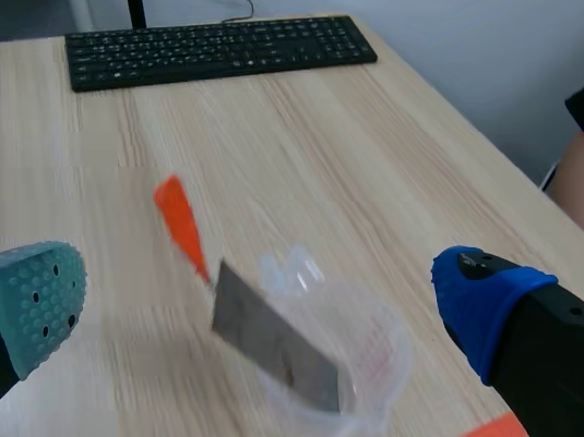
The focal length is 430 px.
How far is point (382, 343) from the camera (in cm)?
35.0
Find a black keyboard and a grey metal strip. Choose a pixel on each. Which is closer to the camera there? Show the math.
Black keyboard: at (217, 48), depth ≈ 58.8 cm
Grey metal strip: at (273, 339), depth ≈ 25.8 cm
Depths: 25.8 < 58.8
Closer to the camera: grey metal strip
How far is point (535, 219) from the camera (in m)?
0.460
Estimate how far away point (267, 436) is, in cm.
29.6
